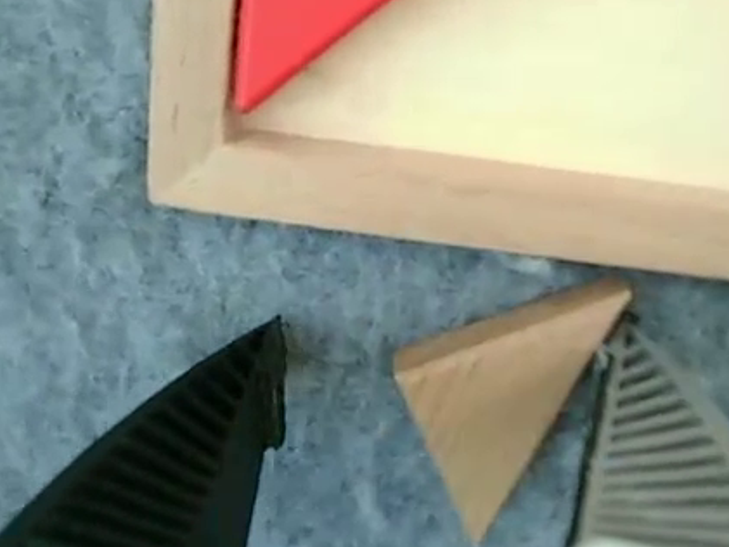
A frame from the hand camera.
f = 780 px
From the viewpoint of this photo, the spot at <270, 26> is 9.1 cm away.
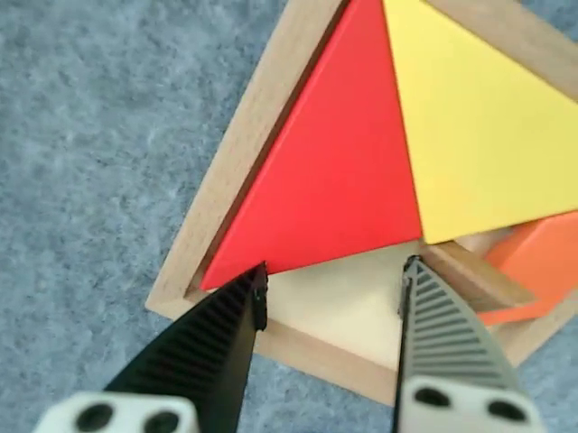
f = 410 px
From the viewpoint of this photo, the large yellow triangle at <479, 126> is 9.8 cm away.
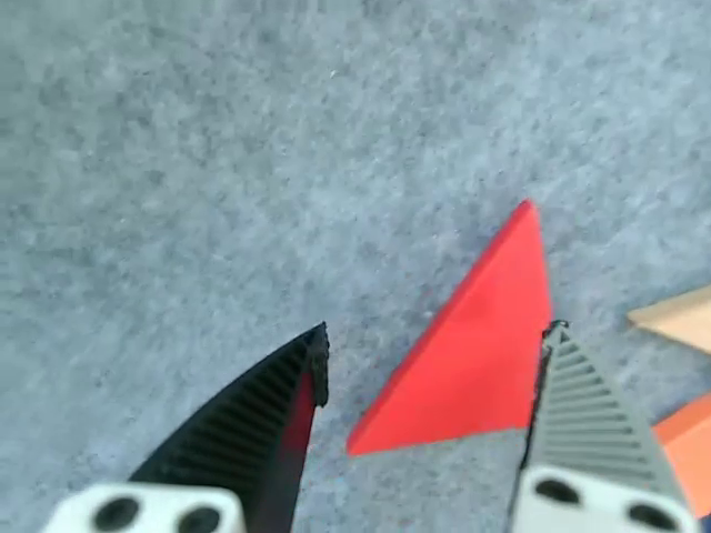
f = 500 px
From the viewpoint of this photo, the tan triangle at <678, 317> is 13.4 cm away.
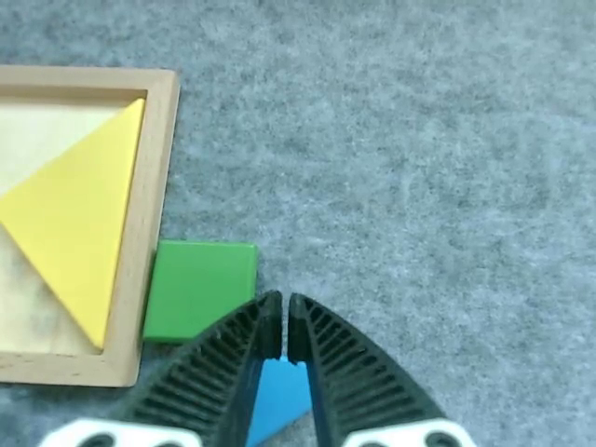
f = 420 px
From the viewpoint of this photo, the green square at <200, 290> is 14.5 cm away.
